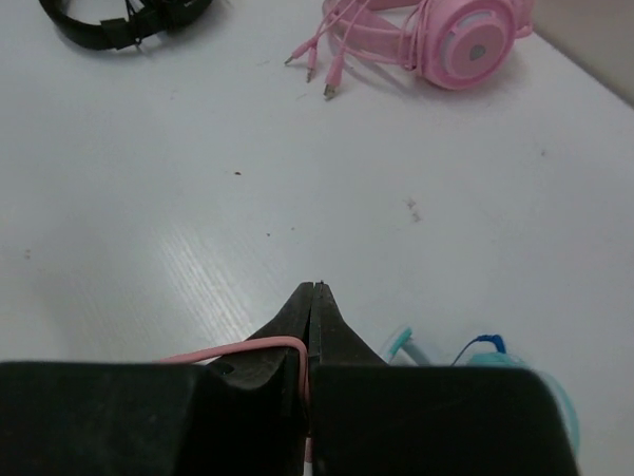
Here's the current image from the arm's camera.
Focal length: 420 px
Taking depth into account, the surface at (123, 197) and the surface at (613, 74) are 21.7 inches apart.
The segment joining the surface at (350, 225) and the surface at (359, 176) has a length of 2.1 inches.
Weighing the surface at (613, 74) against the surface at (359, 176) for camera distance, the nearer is the surface at (359, 176).
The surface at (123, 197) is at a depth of 14.9 inches.
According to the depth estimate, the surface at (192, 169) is 15.6 inches from the camera.
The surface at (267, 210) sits 15.0 inches from the camera.
